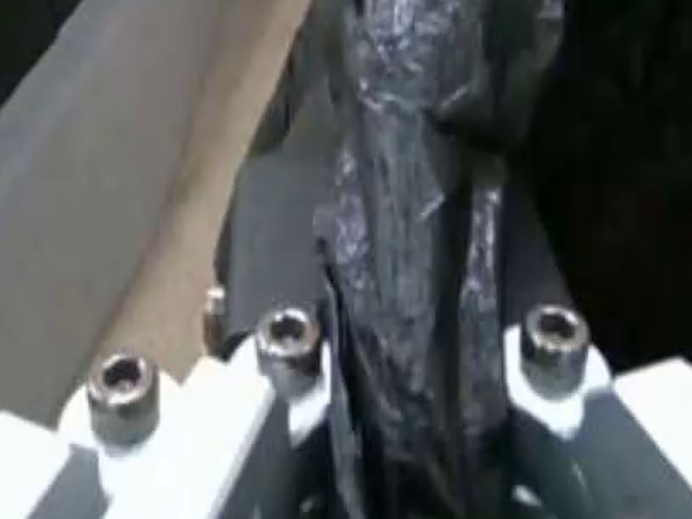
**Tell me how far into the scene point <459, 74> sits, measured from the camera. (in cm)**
The camera is 10.2 cm from point <459, 74>.

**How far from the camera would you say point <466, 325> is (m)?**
That's 0.100 m.

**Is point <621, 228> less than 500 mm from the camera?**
yes

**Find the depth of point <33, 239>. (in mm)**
I'd estimate 624 mm.

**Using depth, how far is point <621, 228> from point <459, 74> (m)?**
Estimated: 0.108 m.

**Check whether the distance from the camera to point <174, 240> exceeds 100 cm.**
no

